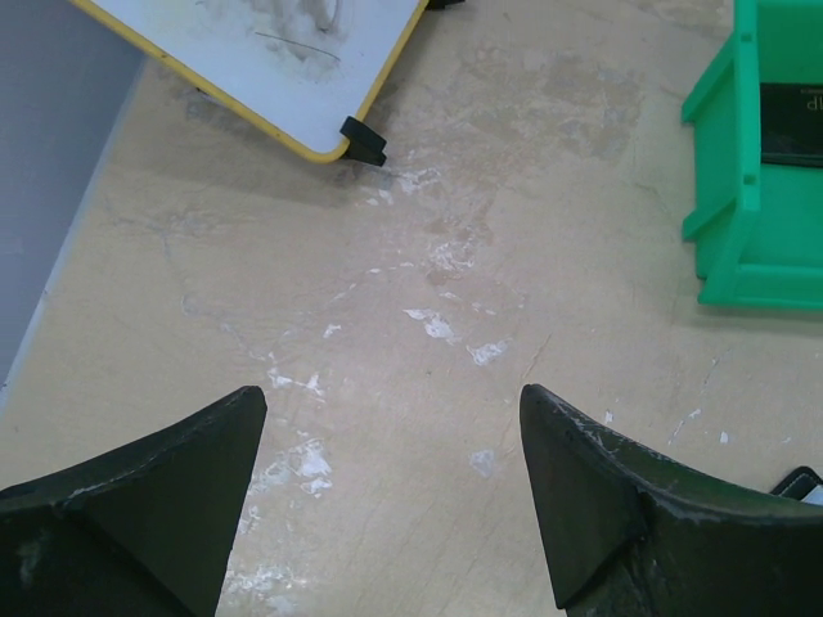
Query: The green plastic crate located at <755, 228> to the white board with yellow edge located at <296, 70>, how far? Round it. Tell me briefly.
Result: About 33 centimeters, straight-line.
